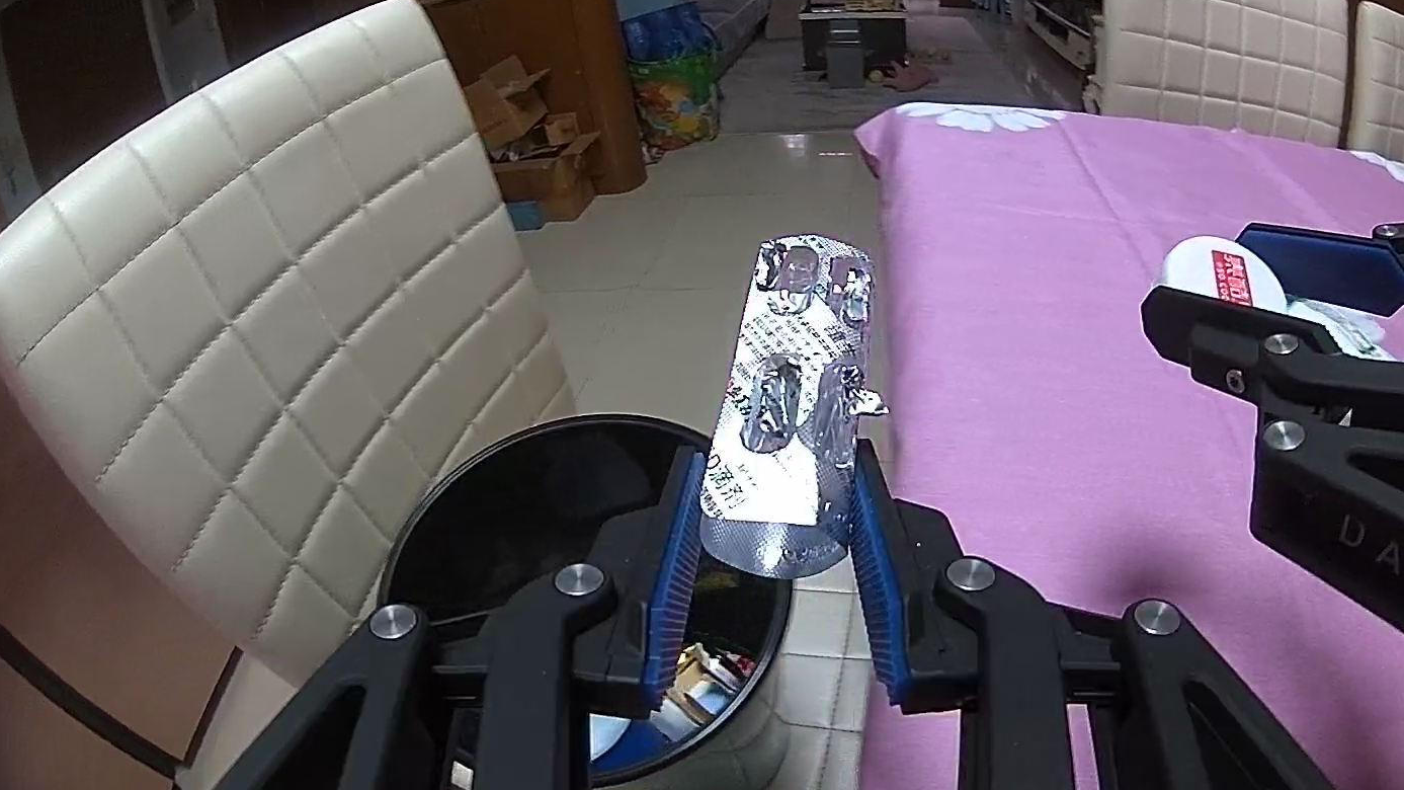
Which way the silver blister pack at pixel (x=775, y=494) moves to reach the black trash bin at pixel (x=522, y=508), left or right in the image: left.
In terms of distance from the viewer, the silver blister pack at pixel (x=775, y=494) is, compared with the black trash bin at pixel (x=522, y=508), closer.
